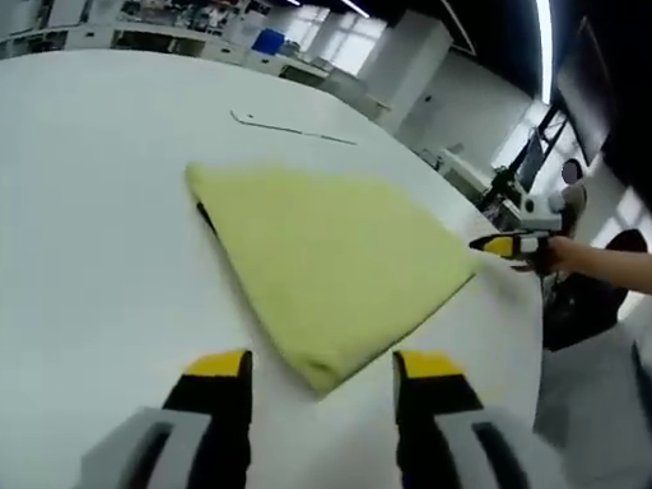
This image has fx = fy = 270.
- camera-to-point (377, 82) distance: 390 centimeters.
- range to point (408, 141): 491 centimeters.
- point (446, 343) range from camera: 23 centimeters.
